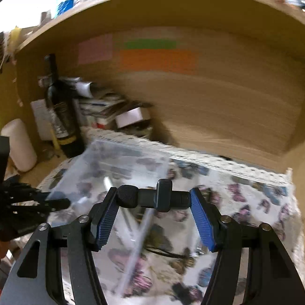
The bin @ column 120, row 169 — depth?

12.8 in.

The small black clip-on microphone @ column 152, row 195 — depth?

4.3 in.

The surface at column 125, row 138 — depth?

14.1 in.

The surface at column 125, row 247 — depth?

7.5 in.

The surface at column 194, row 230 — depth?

8.5 in.

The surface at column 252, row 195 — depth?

10.3 in.

